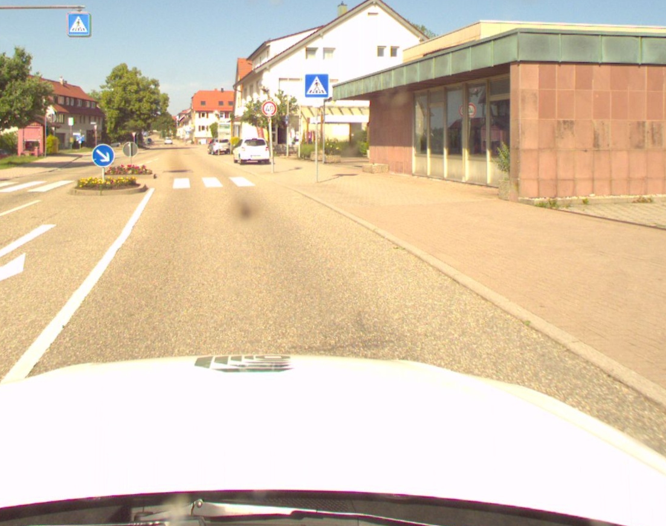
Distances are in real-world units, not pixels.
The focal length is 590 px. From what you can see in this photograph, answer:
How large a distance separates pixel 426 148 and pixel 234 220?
33.4 feet

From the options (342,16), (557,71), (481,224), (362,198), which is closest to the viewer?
(481,224)

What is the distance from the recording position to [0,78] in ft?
83.4

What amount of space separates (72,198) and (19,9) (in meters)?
8.56

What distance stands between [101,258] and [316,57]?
4197cm

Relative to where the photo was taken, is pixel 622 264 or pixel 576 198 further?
pixel 576 198

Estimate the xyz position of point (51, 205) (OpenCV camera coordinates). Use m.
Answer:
(-6.44, -1.19, 12.62)

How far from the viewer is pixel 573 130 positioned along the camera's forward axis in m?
12.8

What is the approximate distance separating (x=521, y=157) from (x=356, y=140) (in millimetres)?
32916

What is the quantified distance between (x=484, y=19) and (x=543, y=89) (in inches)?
856

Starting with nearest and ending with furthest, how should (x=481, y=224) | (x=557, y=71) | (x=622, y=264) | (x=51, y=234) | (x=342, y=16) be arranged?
(x=622, y=264), (x=51, y=234), (x=481, y=224), (x=557, y=71), (x=342, y=16)

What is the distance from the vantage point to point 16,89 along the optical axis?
87.1 feet

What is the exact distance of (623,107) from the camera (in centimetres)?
1305

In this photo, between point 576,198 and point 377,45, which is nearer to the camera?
point 576,198

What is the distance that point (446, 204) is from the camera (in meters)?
12.5

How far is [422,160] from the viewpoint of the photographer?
19.8 meters

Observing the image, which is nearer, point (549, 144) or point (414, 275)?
point (414, 275)

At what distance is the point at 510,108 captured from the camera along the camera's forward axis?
41.3ft

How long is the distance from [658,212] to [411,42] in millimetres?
39780

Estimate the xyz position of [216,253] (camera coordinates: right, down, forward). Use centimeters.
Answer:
(-154, -11, 764)

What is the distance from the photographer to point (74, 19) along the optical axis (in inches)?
713

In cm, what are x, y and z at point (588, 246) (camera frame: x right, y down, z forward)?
(316, -29, 822)

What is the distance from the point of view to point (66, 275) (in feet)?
20.5
